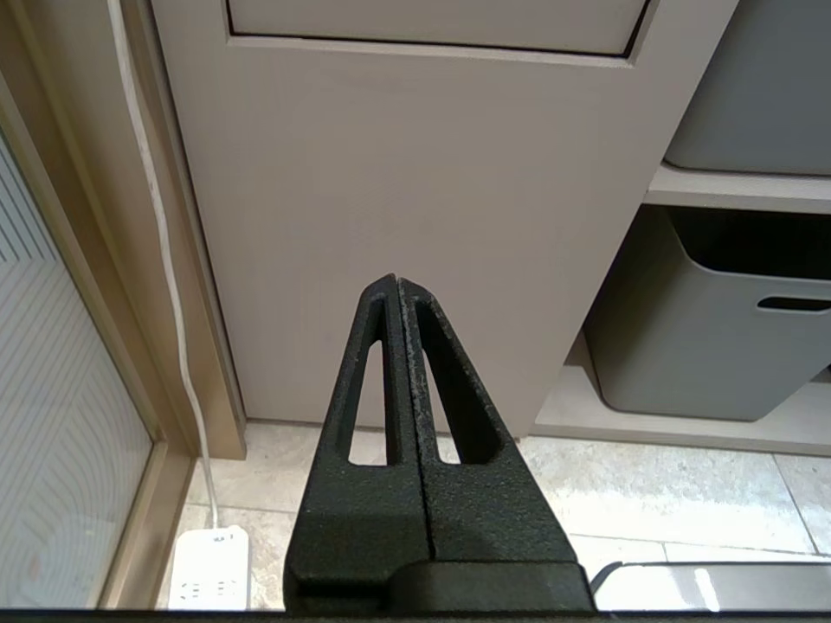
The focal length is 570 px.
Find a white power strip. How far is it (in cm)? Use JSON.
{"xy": [211, 576], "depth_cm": 70.9}
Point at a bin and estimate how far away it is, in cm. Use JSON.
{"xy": [746, 292], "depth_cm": 61.1}
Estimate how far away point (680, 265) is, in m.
0.62
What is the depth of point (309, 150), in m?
0.50
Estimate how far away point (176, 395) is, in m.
0.73
